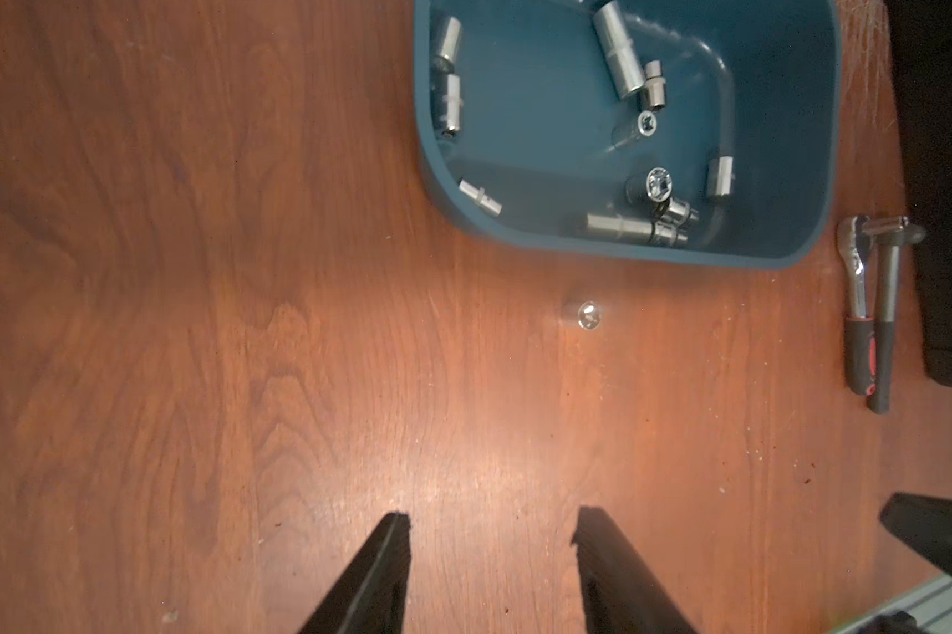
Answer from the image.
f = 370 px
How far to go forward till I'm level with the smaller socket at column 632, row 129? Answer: About 18.8 centimetres along the axis.
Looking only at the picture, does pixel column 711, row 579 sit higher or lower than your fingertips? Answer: In the picture, pixel column 711, row 579 appears lower than the fingertips.
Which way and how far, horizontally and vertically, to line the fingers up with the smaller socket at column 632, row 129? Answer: You'd go 8.3 centimetres to the right and 7.6 centimetres up.
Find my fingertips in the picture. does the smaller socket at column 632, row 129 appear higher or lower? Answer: The smaller socket at column 632, row 129 is higher in the picture.
